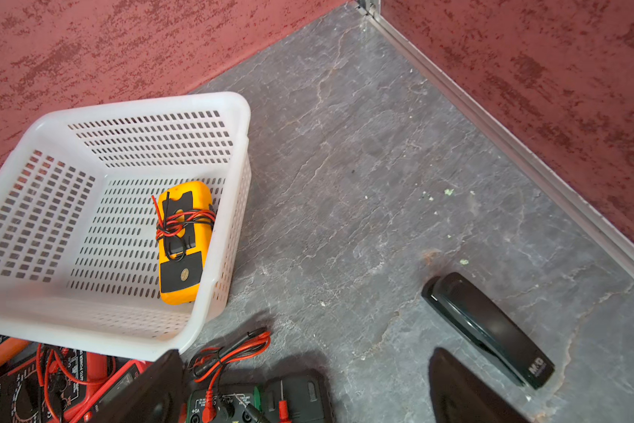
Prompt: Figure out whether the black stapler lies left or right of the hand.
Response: right

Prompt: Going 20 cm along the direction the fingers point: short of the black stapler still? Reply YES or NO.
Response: NO

